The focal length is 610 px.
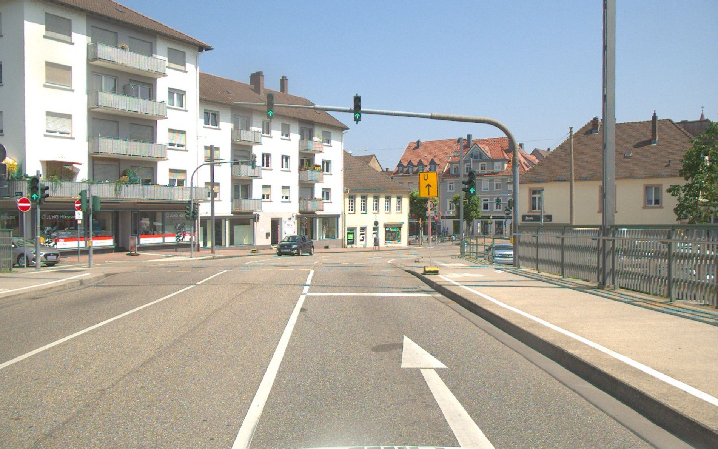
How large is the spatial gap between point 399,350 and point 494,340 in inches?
61.8

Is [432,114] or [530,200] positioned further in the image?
[530,200]

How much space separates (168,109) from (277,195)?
49.0 feet

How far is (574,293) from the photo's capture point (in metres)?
12.2

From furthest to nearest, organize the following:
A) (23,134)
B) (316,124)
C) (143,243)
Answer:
(316,124) > (143,243) > (23,134)

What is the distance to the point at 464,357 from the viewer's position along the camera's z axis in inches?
285

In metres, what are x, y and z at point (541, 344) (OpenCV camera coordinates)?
(2.34, 1.46, 7.81)

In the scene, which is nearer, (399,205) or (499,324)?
(499,324)

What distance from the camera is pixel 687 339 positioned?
7271mm

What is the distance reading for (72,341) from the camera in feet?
26.8

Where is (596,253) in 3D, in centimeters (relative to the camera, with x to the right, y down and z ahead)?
(534, 63, 1366)

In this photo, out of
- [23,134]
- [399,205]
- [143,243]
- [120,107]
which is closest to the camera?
[23,134]

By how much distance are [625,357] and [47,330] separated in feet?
26.2

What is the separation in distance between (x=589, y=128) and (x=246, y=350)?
5700 cm

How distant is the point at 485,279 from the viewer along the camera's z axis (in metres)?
15.7

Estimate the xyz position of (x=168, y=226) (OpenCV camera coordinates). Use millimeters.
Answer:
(-13921, 96, 44769)

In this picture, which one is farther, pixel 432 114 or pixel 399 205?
pixel 399 205

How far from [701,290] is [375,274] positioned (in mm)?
10688

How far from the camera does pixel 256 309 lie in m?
11.2

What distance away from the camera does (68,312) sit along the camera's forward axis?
37.0 ft

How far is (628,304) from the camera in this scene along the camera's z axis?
34.4ft

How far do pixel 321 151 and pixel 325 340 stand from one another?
54.0 metres

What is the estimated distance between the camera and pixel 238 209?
51824 millimetres
